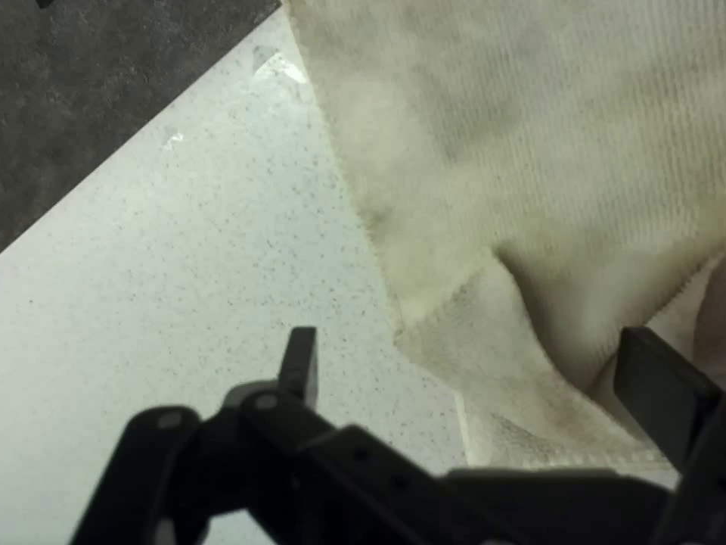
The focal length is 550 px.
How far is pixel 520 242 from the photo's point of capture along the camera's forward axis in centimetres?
19.9

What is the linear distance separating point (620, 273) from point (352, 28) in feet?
0.411

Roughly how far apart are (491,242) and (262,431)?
0.125 metres

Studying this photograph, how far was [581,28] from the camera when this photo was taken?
16.5 cm

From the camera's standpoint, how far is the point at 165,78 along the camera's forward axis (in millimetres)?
1427

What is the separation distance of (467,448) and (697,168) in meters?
0.135

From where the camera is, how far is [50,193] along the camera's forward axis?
1857mm

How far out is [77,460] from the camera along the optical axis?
1.510 feet

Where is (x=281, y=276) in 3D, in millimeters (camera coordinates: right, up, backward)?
(-40, -2, -270)

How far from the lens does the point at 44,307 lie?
392 millimetres

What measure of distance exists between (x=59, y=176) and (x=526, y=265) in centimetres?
193.7

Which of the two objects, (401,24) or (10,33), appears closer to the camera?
(401,24)

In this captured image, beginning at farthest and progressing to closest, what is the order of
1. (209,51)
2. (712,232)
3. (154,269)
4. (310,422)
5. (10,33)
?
(10,33)
(209,51)
(154,269)
(712,232)
(310,422)

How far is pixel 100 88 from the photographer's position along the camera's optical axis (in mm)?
1559

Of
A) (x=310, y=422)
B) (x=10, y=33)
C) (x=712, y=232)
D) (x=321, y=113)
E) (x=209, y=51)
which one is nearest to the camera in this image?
(x=310, y=422)

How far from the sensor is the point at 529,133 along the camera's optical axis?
0.184m

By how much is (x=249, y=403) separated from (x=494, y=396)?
0.121 metres

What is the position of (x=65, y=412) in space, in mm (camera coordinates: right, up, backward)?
(-236, -111, -437)

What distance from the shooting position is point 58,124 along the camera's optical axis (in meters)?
1.703

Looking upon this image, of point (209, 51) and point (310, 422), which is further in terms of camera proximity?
point (209, 51)

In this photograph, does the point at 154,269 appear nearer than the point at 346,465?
No

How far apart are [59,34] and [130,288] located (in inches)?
61.85

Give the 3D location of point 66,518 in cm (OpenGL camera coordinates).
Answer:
(-27.9, -23.1, -52.0)
